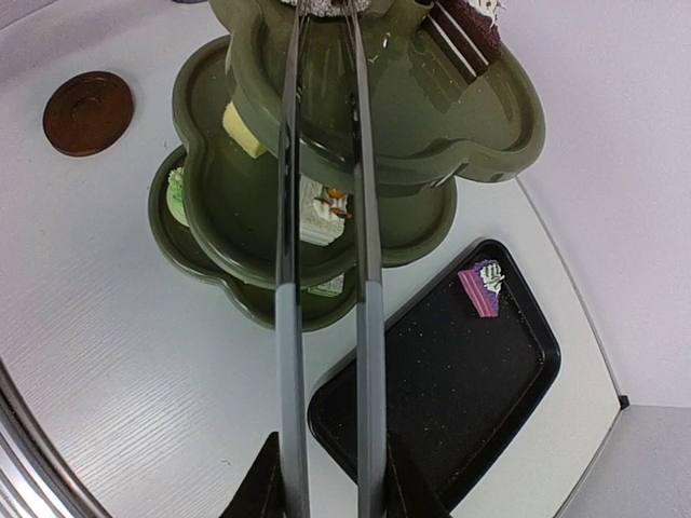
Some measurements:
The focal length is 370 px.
I need to know which is nearer the camera, the surface at (229, 277) or the black tray at (432, 399). Return JSON. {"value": "surface at (229, 277)"}
I need to know which is nearer the camera, the surface at (387, 55) or the surface at (558, 346). Return JSON. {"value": "surface at (387, 55)"}
I need to know which is nearer the camera, the surface at (641, 285) or the surface at (379, 504). Return JSON. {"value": "surface at (379, 504)"}
Depth estimate for the surface at (569, 95), please. Measure in cm. Return JSON. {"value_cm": 41.2}
How far is the surface at (576, 66) from where the picture was taken (cm)? Return JSON. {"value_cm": 37.9}
How far off is the black tray at (432, 399) from the surface at (641, 285) (cm)? Return JSON. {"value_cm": 40.3}
Based on this photo, what's the distance between the surface at (558, 346) and the surface at (229, 277) (cm)? Return JSON. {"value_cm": 46.7}
